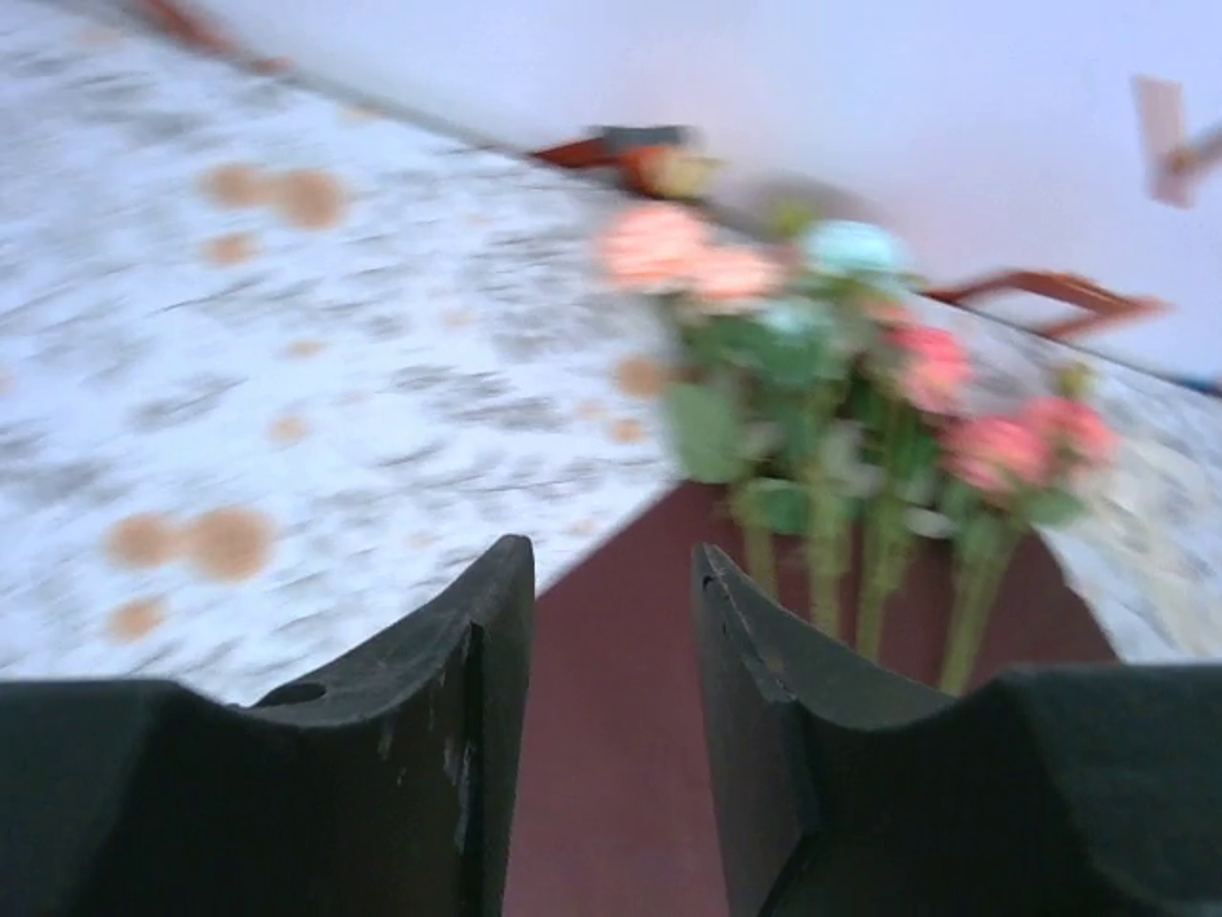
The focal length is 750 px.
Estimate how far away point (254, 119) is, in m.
0.434
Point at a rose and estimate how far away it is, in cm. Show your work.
Pixel: (652, 247)
Edge pixels: (599, 254), (705, 237)
Size in the image = sqrt((705 - 599)^2 + (254 - 237)^2) = 107 px
True size: about 6.7 cm
Distance = focal length * true size / size in the image = 750 * 6.7 / 107 = 47.0 cm
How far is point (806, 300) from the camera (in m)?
0.467
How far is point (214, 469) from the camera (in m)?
0.394
